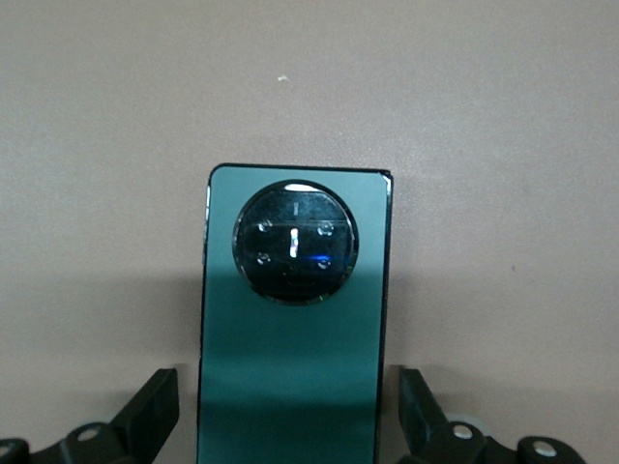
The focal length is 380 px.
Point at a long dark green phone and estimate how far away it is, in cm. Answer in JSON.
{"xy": [297, 236], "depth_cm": 13.9}
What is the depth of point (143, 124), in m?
0.156
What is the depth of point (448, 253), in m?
0.151
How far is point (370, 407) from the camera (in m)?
0.139
